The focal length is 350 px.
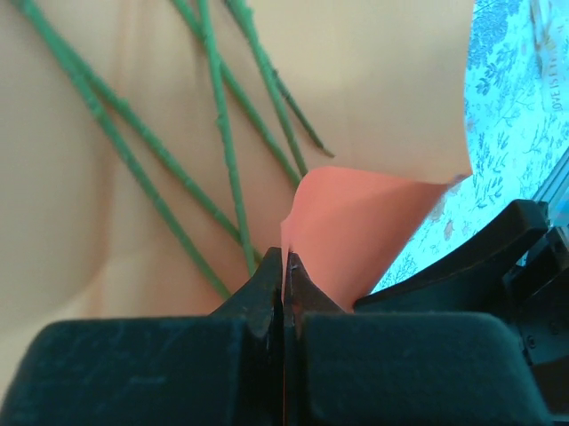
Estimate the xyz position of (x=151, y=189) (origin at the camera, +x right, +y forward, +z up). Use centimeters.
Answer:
(-5.7, 15.3, 1.1)

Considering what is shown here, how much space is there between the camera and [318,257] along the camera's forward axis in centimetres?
20.7

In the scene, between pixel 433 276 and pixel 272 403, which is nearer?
pixel 272 403

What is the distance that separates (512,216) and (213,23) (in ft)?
0.574

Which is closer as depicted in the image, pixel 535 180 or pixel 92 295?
pixel 92 295

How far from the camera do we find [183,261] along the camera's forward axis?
171 millimetres

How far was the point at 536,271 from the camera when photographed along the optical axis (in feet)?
0.596

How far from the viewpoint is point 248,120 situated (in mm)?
181

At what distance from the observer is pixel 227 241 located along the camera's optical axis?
18.5 cm

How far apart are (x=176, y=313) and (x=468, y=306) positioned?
0.176 m

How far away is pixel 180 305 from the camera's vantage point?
0.173 metres

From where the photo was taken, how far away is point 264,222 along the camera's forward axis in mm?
198

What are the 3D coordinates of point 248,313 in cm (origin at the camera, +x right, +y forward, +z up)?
(-0.8, 8.1, -2.3)

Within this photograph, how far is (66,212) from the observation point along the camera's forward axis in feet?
0.444

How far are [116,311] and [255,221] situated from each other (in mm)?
82

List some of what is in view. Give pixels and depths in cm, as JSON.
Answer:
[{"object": "long thin green stems", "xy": [228, 152], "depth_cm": 17.4}]

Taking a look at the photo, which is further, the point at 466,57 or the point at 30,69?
the point at 466,57

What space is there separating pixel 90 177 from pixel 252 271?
0.095m
